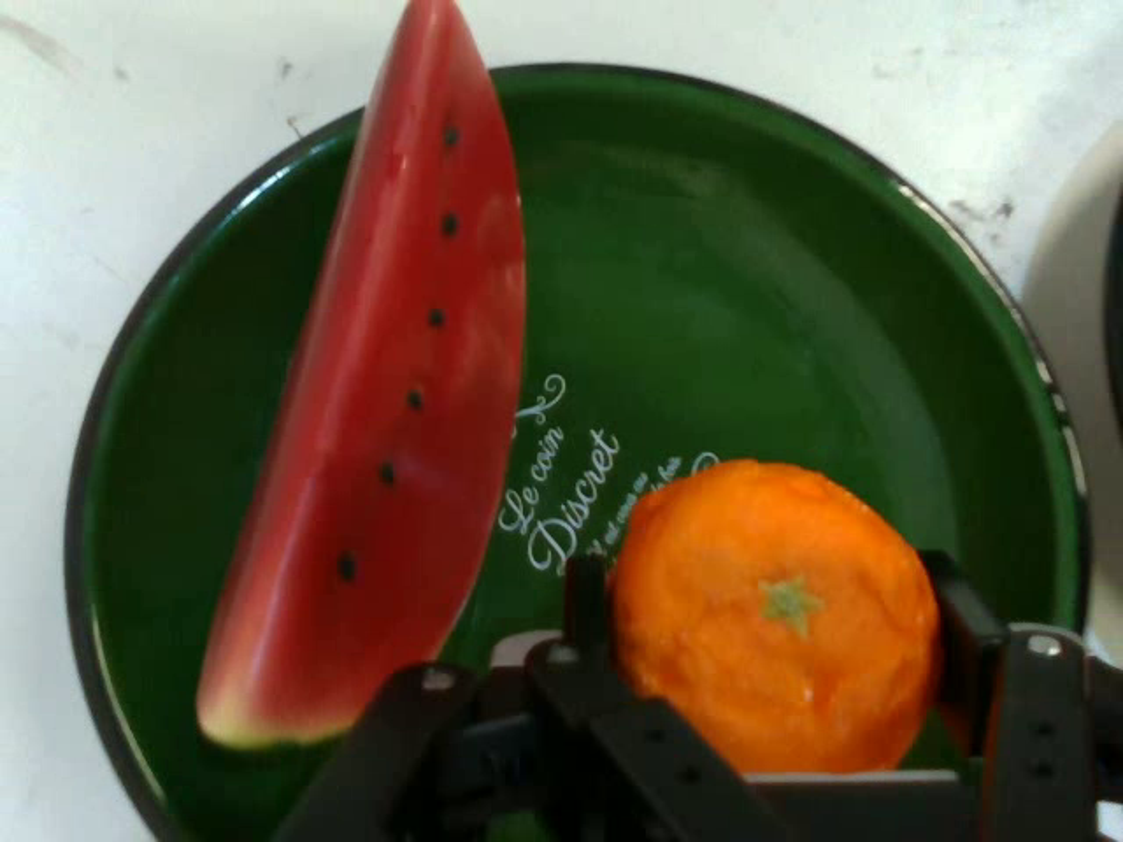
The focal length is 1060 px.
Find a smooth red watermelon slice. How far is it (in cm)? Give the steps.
Location: (388, 439)
Edges: (302, 741), (496, 94)
Size in the image = sqrt((496 - 302)**2 + (741 - 94)**2) = 675 px
True size ~ 14.5 cm
Distance = focal length * true size / size in the image = 1060 * 14.5 / 675 = 22.8 cm
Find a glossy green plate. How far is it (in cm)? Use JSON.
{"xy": [788, 264], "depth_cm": 27.6}
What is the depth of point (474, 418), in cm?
24.2
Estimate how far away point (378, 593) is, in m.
0.207
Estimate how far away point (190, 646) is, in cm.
24.3
